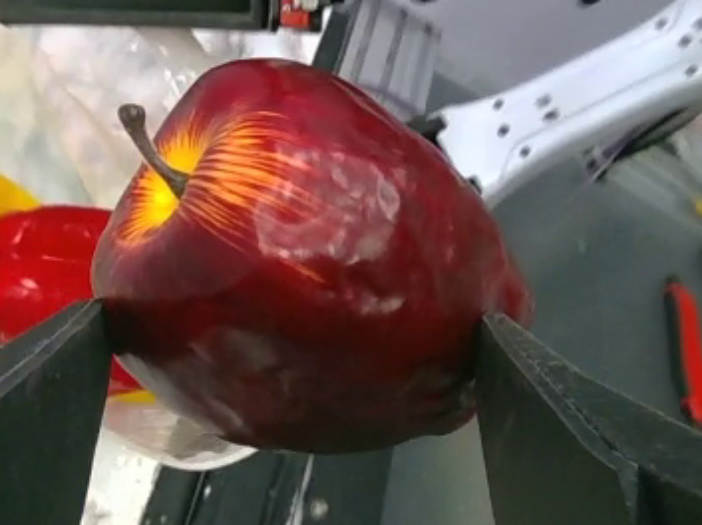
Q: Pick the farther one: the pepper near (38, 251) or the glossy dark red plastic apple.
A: The pepper sits farther back.
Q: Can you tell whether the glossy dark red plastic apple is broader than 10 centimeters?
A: no
